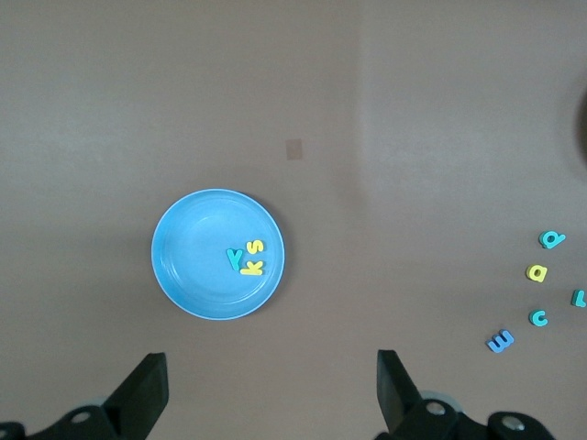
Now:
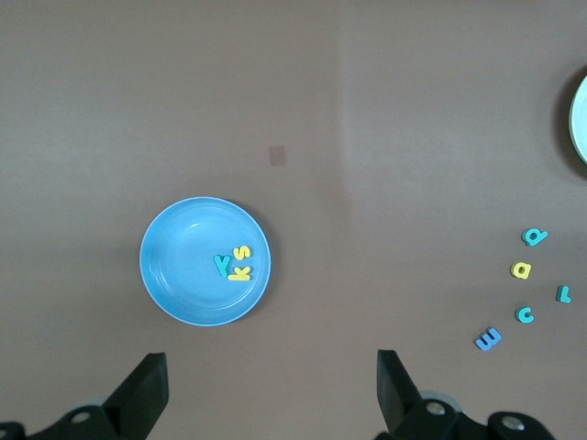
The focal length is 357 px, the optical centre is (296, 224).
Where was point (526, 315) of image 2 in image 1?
[540, 319]
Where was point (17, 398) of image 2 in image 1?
[24, 386]
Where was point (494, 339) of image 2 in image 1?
[507, 342]
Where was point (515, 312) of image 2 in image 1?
[528, 315]
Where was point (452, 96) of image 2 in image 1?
[474, 94]
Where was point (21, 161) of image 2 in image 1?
[32, 147]
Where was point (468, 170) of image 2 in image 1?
[487, 169]
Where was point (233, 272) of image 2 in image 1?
[245, 266]
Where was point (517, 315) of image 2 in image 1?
[531, 318]
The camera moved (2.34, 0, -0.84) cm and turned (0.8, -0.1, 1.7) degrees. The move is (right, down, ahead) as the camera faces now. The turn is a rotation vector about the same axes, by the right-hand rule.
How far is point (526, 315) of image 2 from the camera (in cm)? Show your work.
In image 1: (540, 319)
Lens distortion: small
Corrected for the turn = (540, 319) rotated by (-0.8, 0.1, -1.7) degrees = (545, 317)
Shift in x = 545 − 526 = 19 px
Pixels from centre = 545 − 296 = 249 px
Depth = (focal length × move right − pixels from centre × move ahead) / shift = (357 × 2.34 − 249 × (-0.84)) / 19 = (835.38 − (-209.16)) / 19 = 1044.54 / 19 = 55.0 cm
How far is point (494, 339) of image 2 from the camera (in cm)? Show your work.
In image 1: (507, 342)
Lens distortion: small
Corrected for the turn = (507, 342) rotated by (-0.8, 0.1, -1.7) degrees = (512, 341)
Shift in x = 512 − 494 = 18 px
Pixels from centre = 512 − 296 = 216 px
Depth = (focal length × move right − pixels from centre × move ahead) / shift = (357 × 2.34 − 216 × (-0.84)) / 18 = (835.38 − (-181.44)) / 18 = 1016.82 / 18 = 56.5 cm
